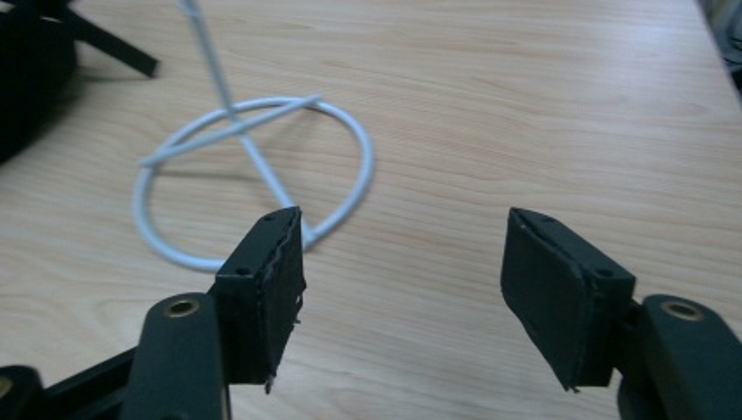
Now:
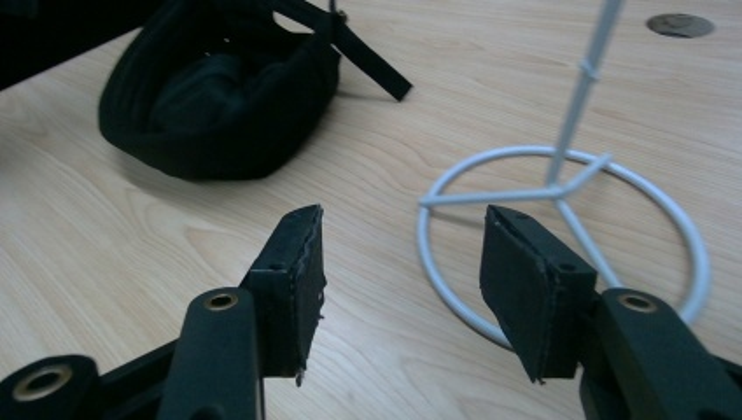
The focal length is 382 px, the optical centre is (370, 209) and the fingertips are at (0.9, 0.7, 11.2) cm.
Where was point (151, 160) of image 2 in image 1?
out of view
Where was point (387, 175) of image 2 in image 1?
[122, 147]
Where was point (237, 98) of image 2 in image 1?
out of view
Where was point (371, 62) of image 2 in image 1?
[108, 42]
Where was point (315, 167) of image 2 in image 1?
[50, 151]
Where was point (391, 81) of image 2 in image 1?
[135, 59]
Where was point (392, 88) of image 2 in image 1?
[141, 66]
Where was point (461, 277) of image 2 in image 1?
[172, 221]
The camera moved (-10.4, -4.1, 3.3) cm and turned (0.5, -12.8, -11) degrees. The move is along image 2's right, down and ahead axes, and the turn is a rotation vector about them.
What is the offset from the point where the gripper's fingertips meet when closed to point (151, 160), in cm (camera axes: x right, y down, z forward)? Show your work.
In image 1: out of view, so can't triangulate
Depth by eye ~ 24.5 cm
Right of the camera ~ -14.2 cm
Down from the camera ~ -3.2 cm
From the fingertips = (right, down, depth) - fingertips = (-14.2, -3.2, 24.5) - (0.9, 0.7, 11.2) = (-15.1, -3.9, 13.3) cm
Between the fingers? no
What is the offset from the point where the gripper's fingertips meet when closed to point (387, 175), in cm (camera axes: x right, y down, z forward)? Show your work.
In image 1: (122, 147)
Lens distortion: small
With the camera's turn undone = (122, 147) rotated by (-0.5, 12.8, 11) degrees = (243, 123)
Shift in x = 243 - 387 = -144 px
Pixels from centre = 243 - 370 = -127 px
Depth = (focal length * move right - pixels from centre * move ahead) / shift = (382 * (-10.4) - (-127) * 3.3) / (-144) = (-3972.8 - (-419.1)) / (-144) = -3553.7 / (-144) = 24.7 cm
Right of the camera = (x - centre x) * depth / focal length = (387 - 370) * 24.7 / 382 = 1.1 cm
Down from the camera = (y - centre y) * depth / focal length = (175 - 209) * 24.7 / 382 = -2.2 cm
From the fingertips = (right, down, depth) - fingertips = (1.1, -2.2, 24.7) - (0.9, 0.7, 11.2) = (0.2, -2.9, 13.5) cm
Between the fingers? no
